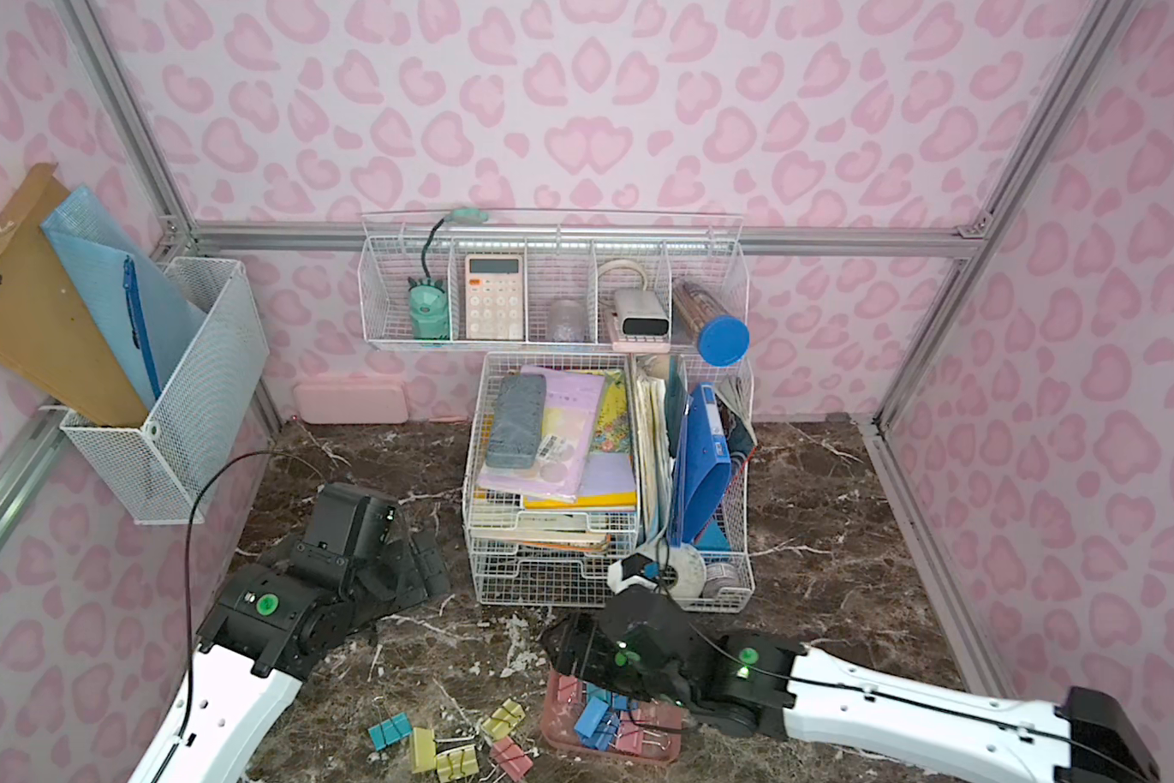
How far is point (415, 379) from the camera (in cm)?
119.0
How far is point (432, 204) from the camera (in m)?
0.950
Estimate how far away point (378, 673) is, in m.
0.917
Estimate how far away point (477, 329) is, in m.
0.972
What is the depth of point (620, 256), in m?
0.967
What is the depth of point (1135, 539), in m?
0.757
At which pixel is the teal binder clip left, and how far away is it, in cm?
(390, 732), 85.0 cm
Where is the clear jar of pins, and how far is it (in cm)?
(718, 577), 94.8 cm
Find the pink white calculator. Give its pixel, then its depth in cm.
(493, 283), 96.1 cm
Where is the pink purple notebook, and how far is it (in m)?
(574, 399), 0.953 m
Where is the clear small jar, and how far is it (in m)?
(566, 319), 0.969 m
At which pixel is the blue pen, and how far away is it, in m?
(140, 325), 0.682 m
